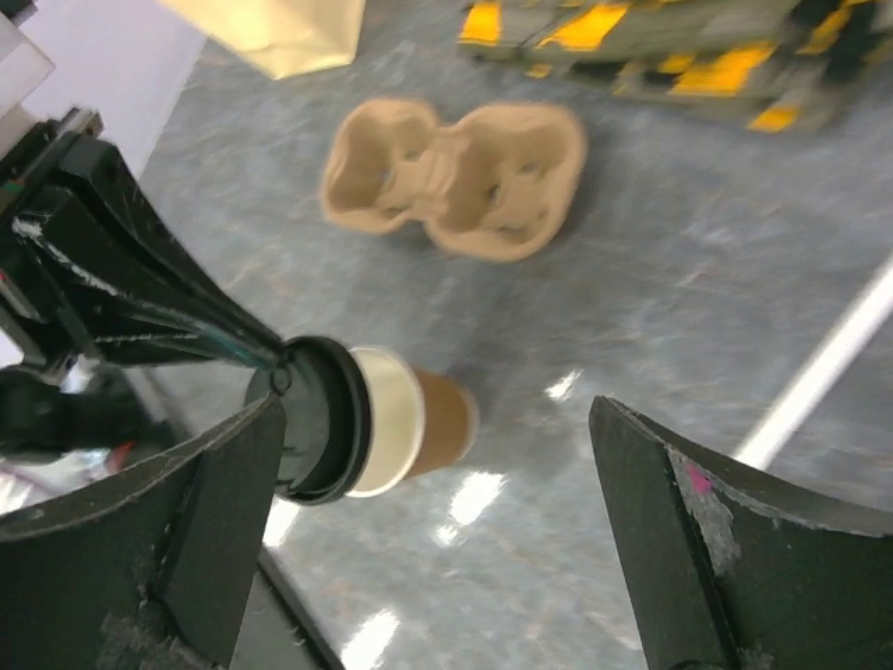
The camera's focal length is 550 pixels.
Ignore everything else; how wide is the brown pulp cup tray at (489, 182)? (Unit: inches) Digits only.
4
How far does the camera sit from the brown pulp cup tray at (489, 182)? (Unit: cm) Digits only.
40
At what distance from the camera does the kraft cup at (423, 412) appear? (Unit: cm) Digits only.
31
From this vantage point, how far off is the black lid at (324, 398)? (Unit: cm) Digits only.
26
